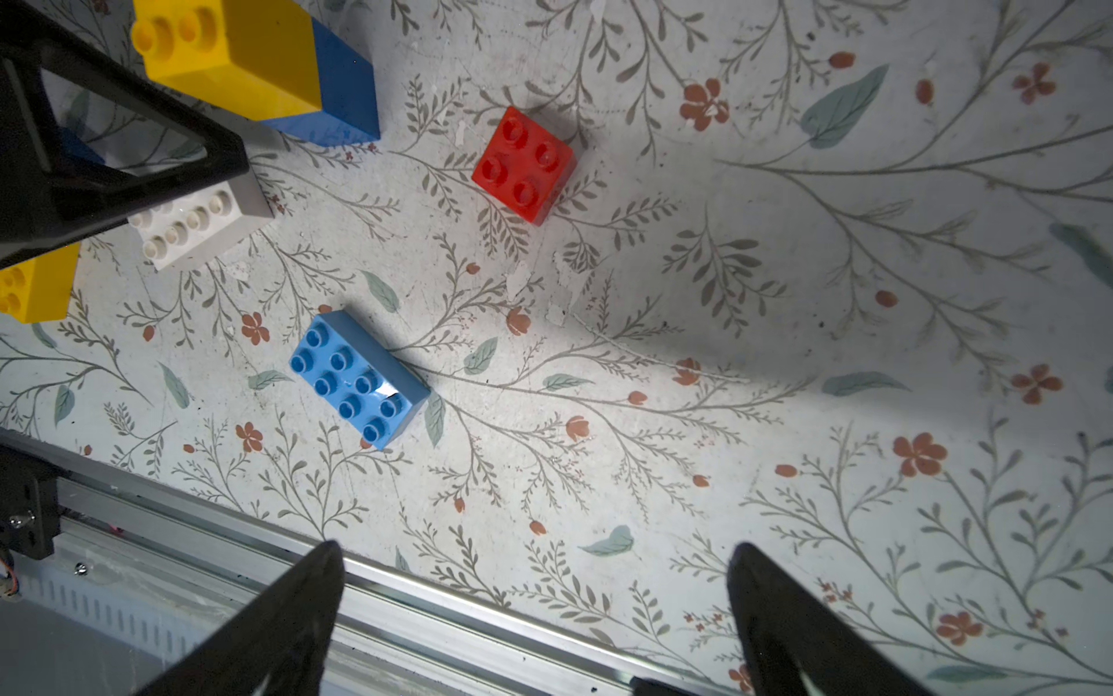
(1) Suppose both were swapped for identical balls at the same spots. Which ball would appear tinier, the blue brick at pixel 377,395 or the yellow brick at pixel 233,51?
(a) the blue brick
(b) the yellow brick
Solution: a
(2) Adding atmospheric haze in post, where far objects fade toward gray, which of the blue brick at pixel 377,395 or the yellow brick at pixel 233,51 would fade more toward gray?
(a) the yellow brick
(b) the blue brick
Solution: b
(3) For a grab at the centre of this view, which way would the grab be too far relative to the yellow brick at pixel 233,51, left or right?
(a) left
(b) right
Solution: b
